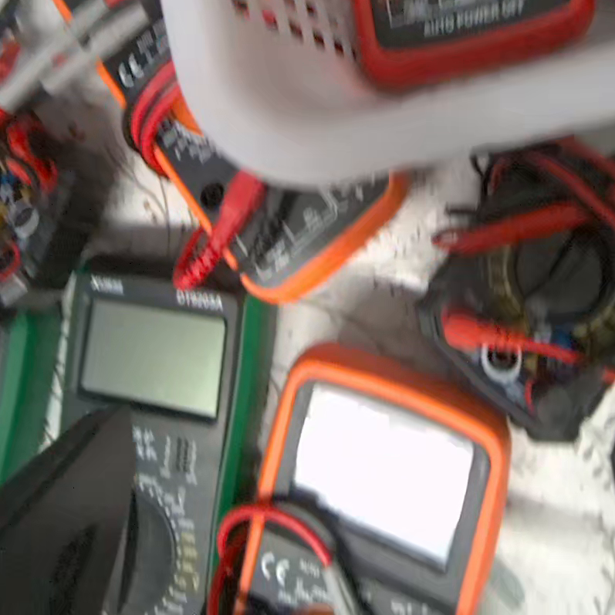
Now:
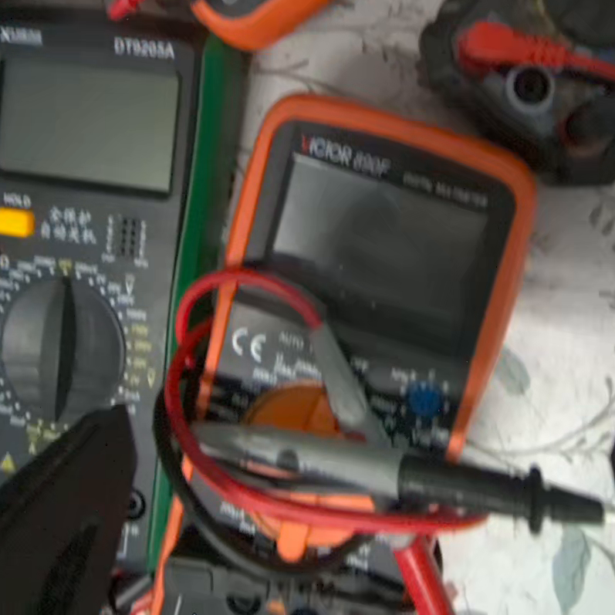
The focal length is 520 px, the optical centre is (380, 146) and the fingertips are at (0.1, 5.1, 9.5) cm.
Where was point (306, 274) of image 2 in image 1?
[322, 509]
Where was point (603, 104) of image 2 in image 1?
[560, 379]
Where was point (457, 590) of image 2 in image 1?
out of view
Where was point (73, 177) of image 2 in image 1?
[141, 398]
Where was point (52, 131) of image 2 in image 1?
[126, 360]
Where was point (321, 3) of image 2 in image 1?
[336, 267]
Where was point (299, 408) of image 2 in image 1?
out of view
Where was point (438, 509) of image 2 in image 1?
out of view
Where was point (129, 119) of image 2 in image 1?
[185, 354]
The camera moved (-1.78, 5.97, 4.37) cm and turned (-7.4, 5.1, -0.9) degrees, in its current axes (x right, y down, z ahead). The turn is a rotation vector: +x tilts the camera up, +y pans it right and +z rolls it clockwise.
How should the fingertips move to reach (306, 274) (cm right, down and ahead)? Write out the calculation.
Match in image 1: (322, 509)
Lens distortion: small, but non-square pixels can throw off triangulation
Depth: about 15.0 cm
Right of the camera: about -2.1 cm
Down from the camera: about 3.4 cm
Offset = (right, down, depth) - fingertips = (-2.1, 3.4, 15.0) - (0.1, 5.1, 9.5) = (-2.2, -1.7, 5.5) cm
Between the fingers? no
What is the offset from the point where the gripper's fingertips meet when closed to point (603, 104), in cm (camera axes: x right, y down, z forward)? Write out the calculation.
Match in image 1: (560, 379)
Lens distortion: small, but non-square pixels can throw off triangulation
Depth: about 14.3 cm
Right of the camera = (x - centre x) * depth / focal length = (603 - 380) * 14.3 / 520 = 6.1 cm
Down from the camera = (y - centre y) * depth / focal length = (104 - 146) * 14.3 / 520 = -1.2 cm
Offset = (right, down, depth) - fingertips = (6.1, -1.2, 14.3) - (0.1, 5.1, 9.5) = (6.0, -6.3, 4.8) cm
Between the fingers? no
